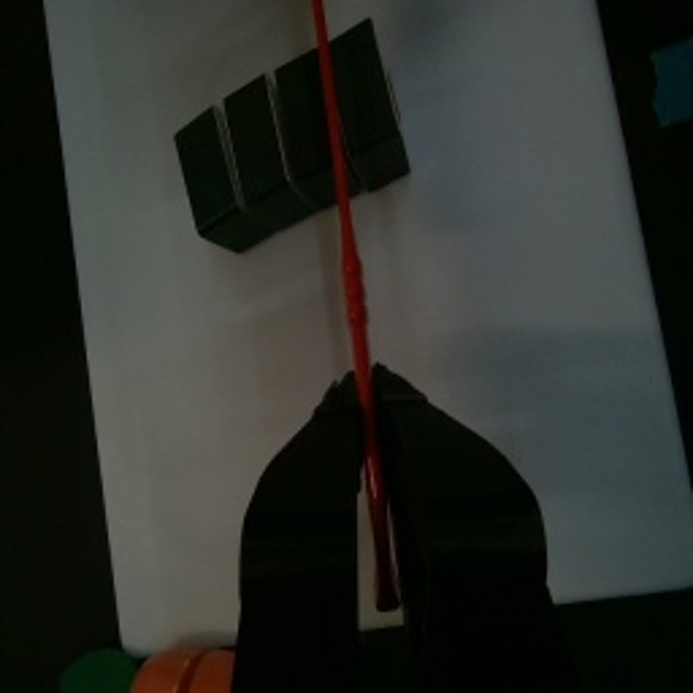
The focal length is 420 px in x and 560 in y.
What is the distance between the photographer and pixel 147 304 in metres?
0.221

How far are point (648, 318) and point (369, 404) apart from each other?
4.89 inches

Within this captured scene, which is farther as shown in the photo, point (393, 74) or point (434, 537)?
point (393, 74)

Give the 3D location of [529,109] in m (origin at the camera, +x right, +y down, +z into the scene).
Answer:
(0.074, -0.073, 0.173)

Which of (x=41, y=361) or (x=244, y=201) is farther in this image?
(x=41, y=361)

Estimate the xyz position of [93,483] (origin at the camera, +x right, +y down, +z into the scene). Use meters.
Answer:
(-0.140, 0.056, 0.229)

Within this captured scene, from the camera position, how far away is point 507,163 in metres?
0.176

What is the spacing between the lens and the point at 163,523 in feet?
0.719

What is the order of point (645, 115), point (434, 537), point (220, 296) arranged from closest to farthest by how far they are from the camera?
point (434, 537) → point (645, 115) → point (220, 296)

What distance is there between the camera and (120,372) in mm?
226

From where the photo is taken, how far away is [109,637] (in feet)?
0.756

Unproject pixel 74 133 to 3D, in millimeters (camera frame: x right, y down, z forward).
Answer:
(-150, -87, 229)

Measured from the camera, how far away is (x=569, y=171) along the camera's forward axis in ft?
0.557

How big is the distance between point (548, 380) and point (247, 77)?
0.564ft

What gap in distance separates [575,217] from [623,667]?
13.7cm

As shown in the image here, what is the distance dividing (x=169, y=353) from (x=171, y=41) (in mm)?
118

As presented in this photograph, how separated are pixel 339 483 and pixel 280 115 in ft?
0.387

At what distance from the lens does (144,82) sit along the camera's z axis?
0.709 ft

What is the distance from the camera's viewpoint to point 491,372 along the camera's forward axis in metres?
0.181

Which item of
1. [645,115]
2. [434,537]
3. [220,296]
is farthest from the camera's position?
[220,296]

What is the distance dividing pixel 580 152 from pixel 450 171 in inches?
2.01

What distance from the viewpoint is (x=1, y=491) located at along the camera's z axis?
24.6 cm
